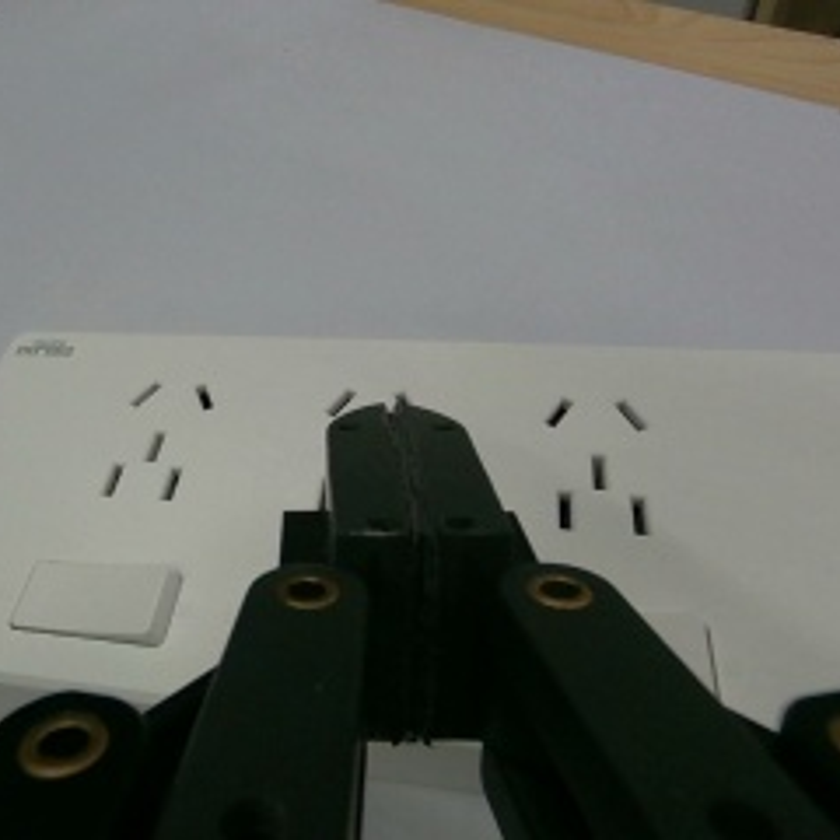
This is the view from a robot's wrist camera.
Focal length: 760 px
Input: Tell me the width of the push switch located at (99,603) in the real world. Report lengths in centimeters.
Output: 1.3 centimeters.
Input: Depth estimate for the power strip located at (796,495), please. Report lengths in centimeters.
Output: 13.2 centimeters.
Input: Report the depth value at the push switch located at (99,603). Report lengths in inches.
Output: 5.3 inches.
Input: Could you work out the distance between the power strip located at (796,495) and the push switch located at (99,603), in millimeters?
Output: 124 millimeters.
